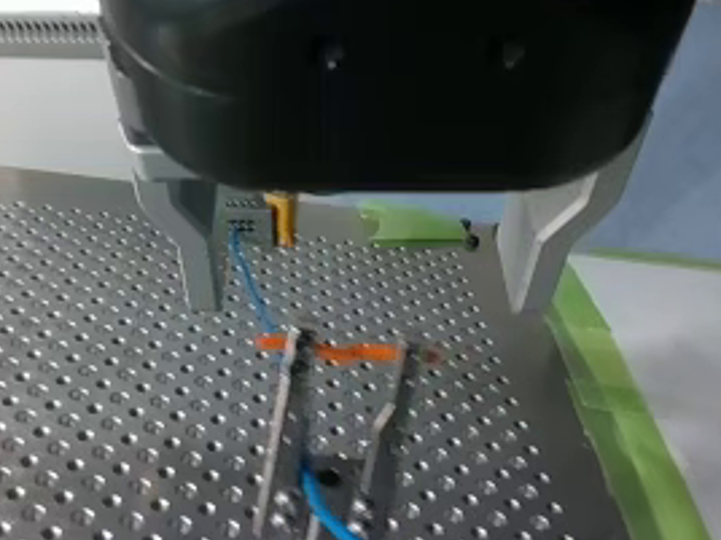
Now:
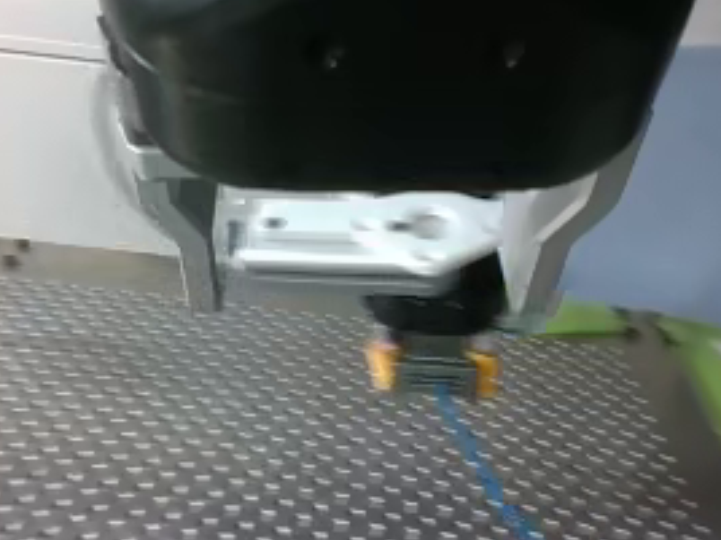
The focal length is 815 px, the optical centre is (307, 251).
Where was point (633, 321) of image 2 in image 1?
[476, 230]
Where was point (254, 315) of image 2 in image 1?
[74, 217]
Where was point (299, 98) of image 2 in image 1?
on the gripper
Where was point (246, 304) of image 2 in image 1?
[67, 207]
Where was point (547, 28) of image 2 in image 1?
on the gripper
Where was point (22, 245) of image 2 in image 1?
out of view
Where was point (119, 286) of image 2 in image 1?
out of view
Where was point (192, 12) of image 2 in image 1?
on the gripper
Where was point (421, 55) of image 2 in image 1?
on the gripper
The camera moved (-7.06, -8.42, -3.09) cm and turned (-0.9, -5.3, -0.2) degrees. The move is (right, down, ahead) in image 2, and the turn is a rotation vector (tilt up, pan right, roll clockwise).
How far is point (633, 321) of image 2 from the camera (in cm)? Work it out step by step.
Same point in image 1: (476, 230)
Lens distortion: small
With the camera's turn undone = (476, 230) rotated by (0.9, 5.3, 0.2) degrees = (557, 217)
Disparity in y = 217 − 321 = -104 px
Pixels from centre = 217 − 251 = -34 px
Depth = (focal length × move down − pixels from centre × move ahead) ÷ disparity = (815 × (-8.42) − (-34) × (-3.09)) ÷ (-104) = (-6862.3 − 105.06) ÷ (-104) = -6967.36 ÷ (-104) = 67.0 cm
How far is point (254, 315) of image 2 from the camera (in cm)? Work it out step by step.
Same point in image 1: (74, 217)
Lens distortion: small
With the camera's turn undone = (74, 217) rotated by (0.9, 5.3, 0.2) degrees = (154, 204)
Disparity in y = 204 − 315 = -111 px
Pixels from centre = 204 − 251 = -47 px
Depth = (focal length × move down − pixels from centre × move ahead) ÷ disparity = (815 × (-8.42) − (-47) × (-3.09)) ÷ (-111) = (-6862.3 − 145.23) ÷ (-111) = -7007.53 ÷ (-111) = 63.1 cm
